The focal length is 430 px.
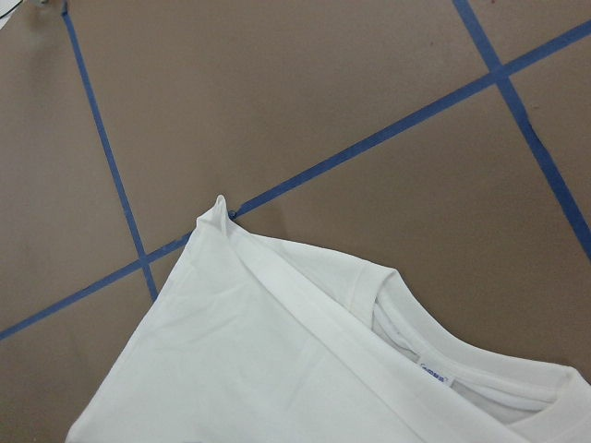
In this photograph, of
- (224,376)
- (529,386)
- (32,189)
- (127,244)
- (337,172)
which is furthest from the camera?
(32,189)

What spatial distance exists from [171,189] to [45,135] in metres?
0.218

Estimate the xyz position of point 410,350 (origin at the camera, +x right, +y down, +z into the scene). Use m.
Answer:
(0.094, 0.107, 0.352)

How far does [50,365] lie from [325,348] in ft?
1.170

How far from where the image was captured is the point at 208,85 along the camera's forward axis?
45.0cm

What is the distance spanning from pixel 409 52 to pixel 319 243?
0.607 ft

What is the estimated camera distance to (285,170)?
16.09 inches

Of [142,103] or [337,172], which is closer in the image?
[337,172]

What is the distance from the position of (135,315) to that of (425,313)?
1.007 ft

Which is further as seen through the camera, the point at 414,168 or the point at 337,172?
the point at 337,172

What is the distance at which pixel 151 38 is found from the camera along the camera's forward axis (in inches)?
19.08

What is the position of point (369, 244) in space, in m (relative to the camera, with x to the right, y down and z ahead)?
(0.064, 0.021, 0.374)

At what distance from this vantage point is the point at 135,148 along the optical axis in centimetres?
48.2

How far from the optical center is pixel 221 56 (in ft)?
1.464

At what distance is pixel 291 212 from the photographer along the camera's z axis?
1.326 feet

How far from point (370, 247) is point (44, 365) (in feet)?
1.401

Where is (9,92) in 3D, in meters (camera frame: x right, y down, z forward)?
(-0.390, -0.173, 0.578)

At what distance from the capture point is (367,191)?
0.377 m

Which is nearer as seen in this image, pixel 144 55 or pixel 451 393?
pixel 451 393

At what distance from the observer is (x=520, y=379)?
0.320 metres

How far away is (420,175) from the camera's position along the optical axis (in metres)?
0.360

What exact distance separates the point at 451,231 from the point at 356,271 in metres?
0.086

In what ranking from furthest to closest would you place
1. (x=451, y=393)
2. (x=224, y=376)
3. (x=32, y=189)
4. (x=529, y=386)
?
(x=32, y=189)
(x=224, y=376)
(x=451, y=393)
(x=529, y=386)
